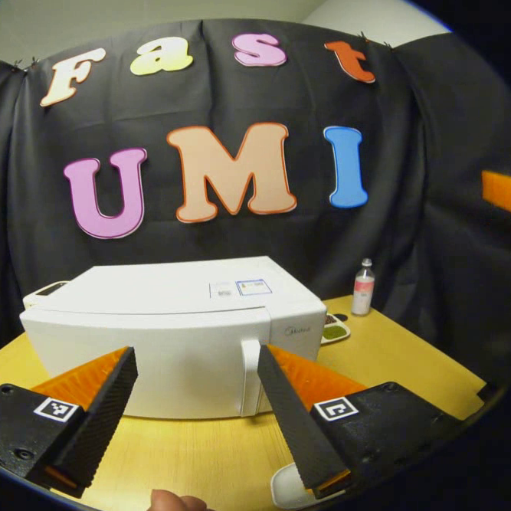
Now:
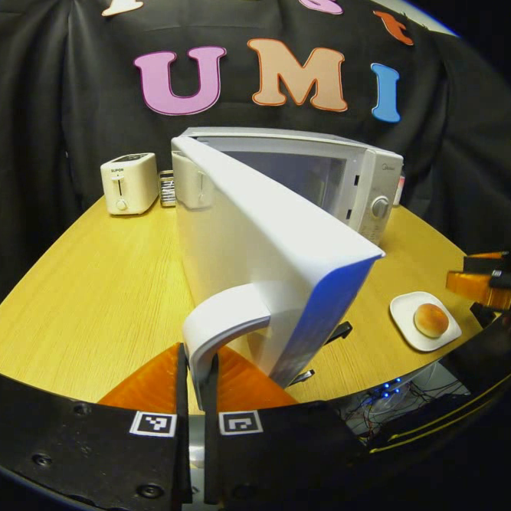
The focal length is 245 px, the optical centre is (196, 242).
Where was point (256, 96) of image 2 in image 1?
[180, 212]
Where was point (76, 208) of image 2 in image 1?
hidden
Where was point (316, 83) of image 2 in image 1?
[253, 179]
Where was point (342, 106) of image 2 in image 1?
[289, 203]
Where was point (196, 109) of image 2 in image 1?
[122, 231]
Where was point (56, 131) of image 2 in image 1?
[1, 245]
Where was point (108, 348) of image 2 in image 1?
out of view
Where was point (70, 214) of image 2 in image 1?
[18, 326]
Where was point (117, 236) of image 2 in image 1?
[30, 370]
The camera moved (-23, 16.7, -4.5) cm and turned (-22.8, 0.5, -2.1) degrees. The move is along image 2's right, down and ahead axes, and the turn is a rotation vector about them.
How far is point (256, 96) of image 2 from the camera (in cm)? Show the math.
Match in image 1: (180, 212)
Lens distortion: too large to triangulate
Estimated depth: about 65.4 cm
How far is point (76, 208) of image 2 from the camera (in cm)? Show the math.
Match in image 1: hidden, so can't triangulate
Estimated depth: about 87.0 cm
